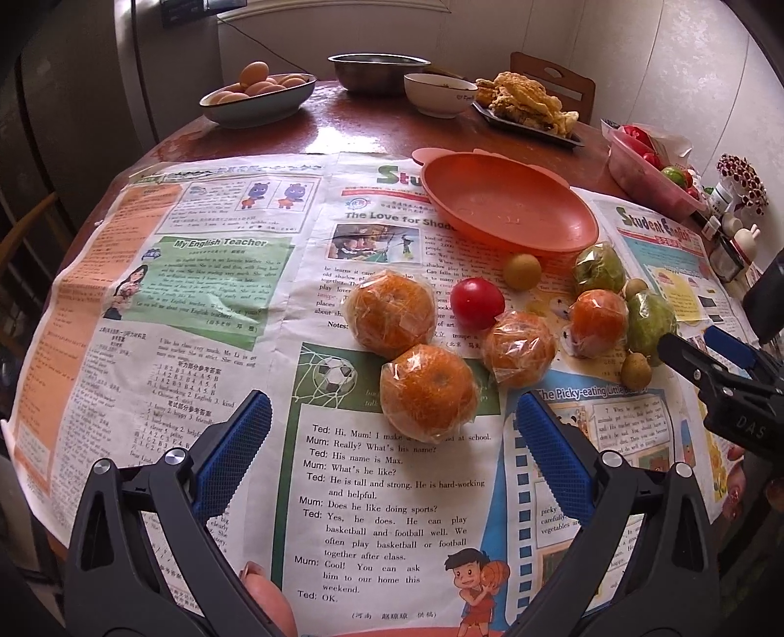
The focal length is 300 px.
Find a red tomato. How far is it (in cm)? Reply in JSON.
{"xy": [477, 303], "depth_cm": 15.2}
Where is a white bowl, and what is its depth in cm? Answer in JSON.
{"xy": [439, 93], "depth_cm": 33.6}
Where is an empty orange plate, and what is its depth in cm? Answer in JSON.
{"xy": [510, 202], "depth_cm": 24.7}
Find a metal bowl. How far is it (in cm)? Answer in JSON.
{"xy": [378, 71], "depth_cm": 37.8}
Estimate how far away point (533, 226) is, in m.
0.230
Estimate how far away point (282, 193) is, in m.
0.231
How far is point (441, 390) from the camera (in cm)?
10.9
